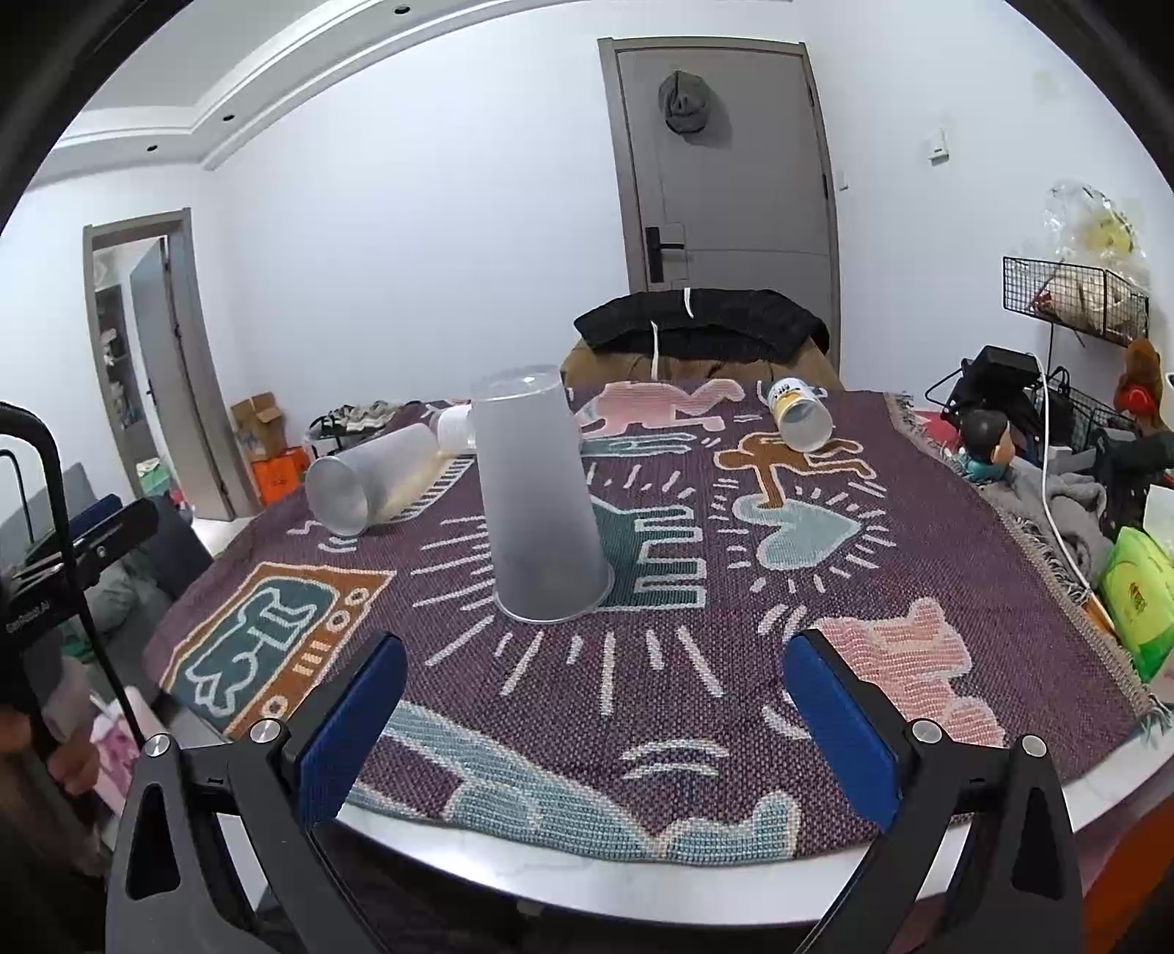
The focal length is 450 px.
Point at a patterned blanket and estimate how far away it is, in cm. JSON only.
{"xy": [642, 730], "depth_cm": 20.5}
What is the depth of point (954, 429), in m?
0.467
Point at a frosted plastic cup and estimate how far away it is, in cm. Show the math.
Position in the image: (552, 568)
Endpoints: (505, 372), (562, 621)
Size in the image = √((562 − 505)² + (621 − 372)²) = 255 px
Real size ≈ 15.8 cm
Depth = focal length × real size ÷ size in the image = 450 × 15.8 ÷ 255 = 27.9 cm
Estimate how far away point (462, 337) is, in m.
1.861
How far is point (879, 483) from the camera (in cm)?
38.8
